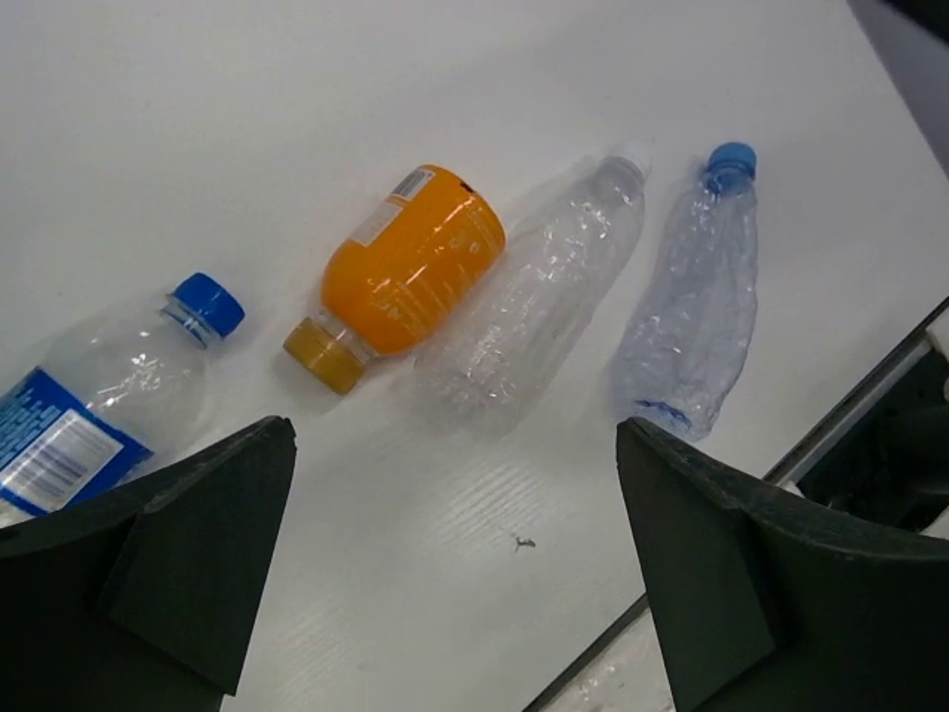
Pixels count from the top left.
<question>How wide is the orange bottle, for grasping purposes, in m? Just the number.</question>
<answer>0.059</answer>
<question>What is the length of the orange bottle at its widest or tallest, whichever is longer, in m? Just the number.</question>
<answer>0.115</answer>
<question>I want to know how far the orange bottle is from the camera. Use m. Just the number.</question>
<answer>0.268</answer>
